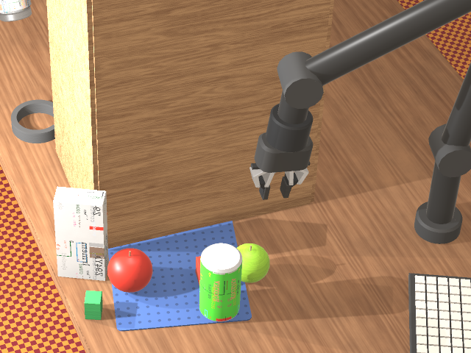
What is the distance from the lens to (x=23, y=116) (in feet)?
9.003

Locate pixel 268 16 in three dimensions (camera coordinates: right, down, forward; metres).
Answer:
(0.052, -0.248, 2.280)

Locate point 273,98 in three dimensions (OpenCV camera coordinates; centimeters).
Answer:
(6.2, -12.8, 239.9)

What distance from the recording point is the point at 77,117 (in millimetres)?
2404

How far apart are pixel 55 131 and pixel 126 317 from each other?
424mm

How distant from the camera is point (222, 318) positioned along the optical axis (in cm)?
237.6

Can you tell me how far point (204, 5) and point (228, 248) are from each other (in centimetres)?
39.2

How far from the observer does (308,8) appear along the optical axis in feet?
7.538

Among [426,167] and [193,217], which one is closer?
[193,217]

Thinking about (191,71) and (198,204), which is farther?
(198,204)

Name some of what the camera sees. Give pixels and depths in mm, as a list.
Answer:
- block [93,305]: 2360 mm

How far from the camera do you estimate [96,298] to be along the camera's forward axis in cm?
236.4

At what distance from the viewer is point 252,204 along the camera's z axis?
2550mm

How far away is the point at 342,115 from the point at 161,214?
0.474 metres

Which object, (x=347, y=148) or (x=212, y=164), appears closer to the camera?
(x=212, y=164)

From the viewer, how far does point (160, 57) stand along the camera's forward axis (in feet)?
7.412

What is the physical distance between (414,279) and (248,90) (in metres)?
0.425

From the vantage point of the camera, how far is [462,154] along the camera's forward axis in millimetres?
2405
